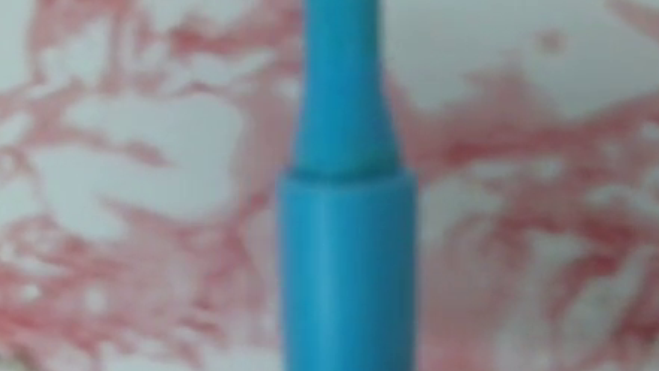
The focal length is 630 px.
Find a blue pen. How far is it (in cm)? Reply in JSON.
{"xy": [347, 190], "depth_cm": 5.8}
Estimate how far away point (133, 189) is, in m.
0.205
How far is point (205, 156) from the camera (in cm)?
20.5
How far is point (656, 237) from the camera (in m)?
0.176
